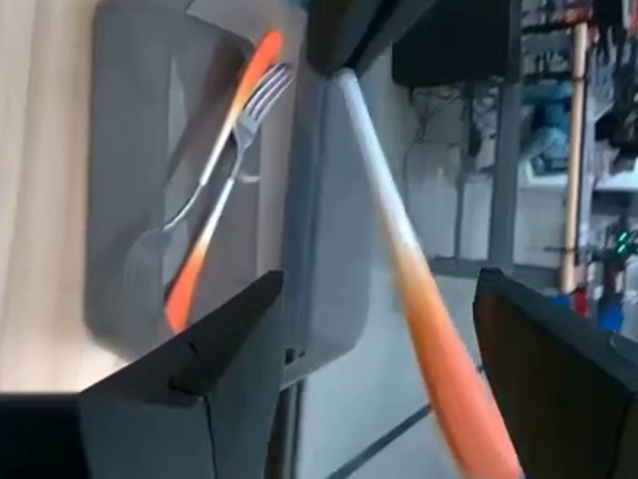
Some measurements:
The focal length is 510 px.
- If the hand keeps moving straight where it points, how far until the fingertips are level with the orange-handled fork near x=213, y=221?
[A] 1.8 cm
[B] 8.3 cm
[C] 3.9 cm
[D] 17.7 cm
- D
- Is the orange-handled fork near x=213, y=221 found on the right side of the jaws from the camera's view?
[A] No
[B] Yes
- A
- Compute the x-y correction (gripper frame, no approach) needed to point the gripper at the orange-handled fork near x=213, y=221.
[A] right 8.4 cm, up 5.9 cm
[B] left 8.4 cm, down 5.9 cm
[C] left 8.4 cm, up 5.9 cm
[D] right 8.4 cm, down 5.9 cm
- B
